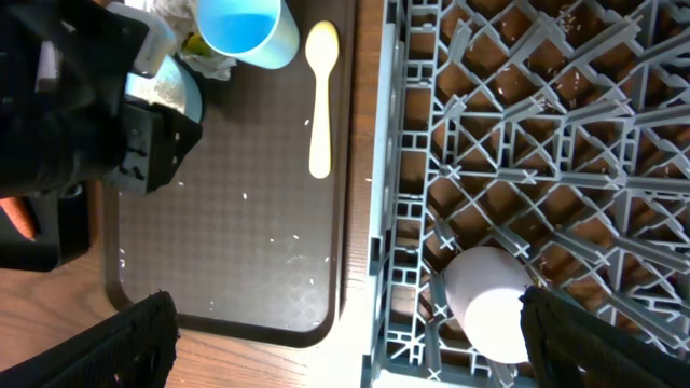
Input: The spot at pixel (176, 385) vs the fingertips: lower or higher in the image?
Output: In the image, the spot at pixel (176, 385) appears lower than the fingertips.
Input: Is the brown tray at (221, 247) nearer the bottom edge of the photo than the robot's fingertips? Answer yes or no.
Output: No.
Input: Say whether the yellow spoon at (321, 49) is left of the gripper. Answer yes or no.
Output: Yes.
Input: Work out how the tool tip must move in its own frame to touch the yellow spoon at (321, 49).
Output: The hand-frame displacement from the fingertips to the yellow spoon at (321, 49) is 0.022 m left, 0.056 m up and 0.312 m forward.
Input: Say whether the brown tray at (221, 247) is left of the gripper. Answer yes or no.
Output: Yes.
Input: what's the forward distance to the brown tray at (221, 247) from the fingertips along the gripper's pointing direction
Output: The forward distance from the fingertips along the gripper's axis to the brown tray at (221, 247) is 0.269 m.
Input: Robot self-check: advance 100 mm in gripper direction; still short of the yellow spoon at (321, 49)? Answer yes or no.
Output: Yes.
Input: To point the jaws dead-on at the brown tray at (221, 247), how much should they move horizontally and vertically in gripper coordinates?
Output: To line the gripper up with the brown tray at (221, 247) in its own frame, it should move 0.141 m left and 0.155 m down.
